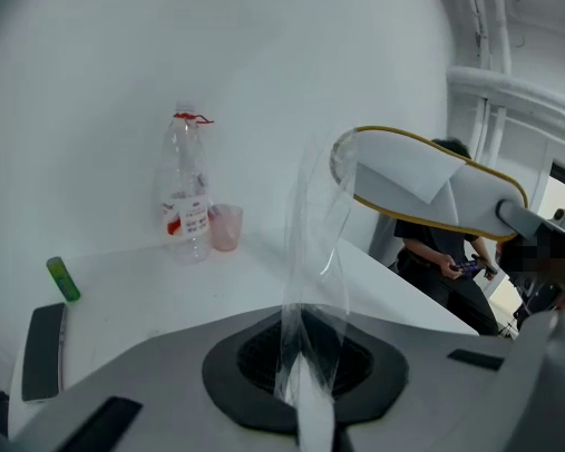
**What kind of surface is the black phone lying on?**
It is lying on a plain white tabletop.

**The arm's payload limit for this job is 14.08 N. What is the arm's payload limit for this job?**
The arm's payload limit is 14.08 N.

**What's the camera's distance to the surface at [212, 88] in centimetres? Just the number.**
27.2

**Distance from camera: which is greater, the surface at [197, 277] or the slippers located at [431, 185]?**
surface at [197, 277]

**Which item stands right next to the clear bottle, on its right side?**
A pink cup

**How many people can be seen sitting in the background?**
One

